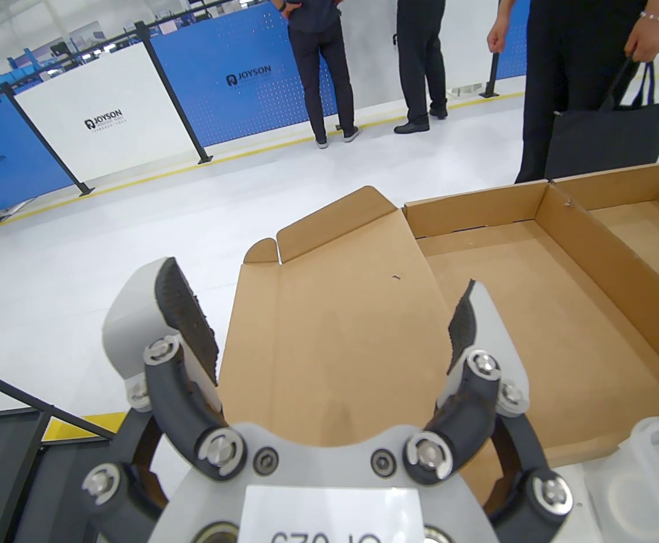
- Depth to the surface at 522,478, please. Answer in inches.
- That's 2.7 in.
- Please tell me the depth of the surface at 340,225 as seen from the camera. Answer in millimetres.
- Somewhere near 413 mm.
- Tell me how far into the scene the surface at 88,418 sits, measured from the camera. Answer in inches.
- Depth: 43.2 in.
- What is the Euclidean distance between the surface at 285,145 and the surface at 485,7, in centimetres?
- 196.5 cm
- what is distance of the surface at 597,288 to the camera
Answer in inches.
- Roughly 13.0 in.
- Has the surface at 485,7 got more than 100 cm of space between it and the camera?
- yes
